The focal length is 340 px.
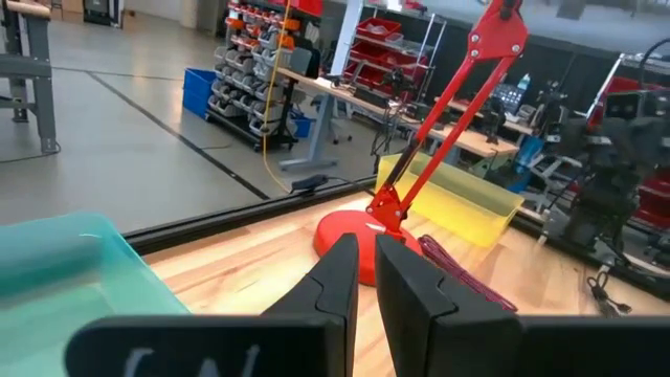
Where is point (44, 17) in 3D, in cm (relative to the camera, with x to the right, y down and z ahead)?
(-160.7, -95.5, 184.2)

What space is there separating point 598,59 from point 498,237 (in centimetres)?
463.1

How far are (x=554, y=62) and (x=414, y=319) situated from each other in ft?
17.09

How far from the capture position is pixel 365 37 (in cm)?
525.1

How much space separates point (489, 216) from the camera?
0.56 metres

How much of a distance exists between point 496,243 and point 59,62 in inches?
190.76

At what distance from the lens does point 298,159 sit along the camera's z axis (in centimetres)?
321.6

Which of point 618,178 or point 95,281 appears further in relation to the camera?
point 618,178

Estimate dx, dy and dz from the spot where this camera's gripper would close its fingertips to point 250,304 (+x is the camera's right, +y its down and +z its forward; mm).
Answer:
(-94, 90, 217)

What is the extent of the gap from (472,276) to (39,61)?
8.281 ft

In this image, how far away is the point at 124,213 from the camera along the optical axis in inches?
72.15

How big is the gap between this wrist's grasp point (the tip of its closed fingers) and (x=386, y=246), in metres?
0.02

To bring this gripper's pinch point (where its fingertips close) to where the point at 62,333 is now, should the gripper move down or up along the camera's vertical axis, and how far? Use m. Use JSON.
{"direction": "down", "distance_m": 0.086}

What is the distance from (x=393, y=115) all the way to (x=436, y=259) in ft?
5.92

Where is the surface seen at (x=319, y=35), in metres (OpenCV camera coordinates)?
(-0.167, -1.449, 3.129)

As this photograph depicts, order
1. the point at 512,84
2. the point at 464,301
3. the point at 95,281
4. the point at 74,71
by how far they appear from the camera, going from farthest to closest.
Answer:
the point at 512,84
the point at 74,71
the point at 95,281
the point at 464,301

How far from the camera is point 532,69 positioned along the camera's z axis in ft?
14.24

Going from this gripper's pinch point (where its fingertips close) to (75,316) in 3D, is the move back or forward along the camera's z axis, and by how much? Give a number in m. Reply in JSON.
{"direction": "forward", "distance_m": 0.153}

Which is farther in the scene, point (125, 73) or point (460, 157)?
point (125, 73)

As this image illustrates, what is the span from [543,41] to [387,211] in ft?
16.46

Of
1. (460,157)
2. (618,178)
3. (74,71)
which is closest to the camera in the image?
(618,178)

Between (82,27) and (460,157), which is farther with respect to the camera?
(82,27)

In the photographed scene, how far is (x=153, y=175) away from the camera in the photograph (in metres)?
2.28

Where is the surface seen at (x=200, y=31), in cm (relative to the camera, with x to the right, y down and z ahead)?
(-243.7, -283.2, 597.1)

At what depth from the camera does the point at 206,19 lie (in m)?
5.83

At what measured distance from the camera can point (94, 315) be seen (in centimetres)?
26.7

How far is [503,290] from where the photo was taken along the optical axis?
1.543ft
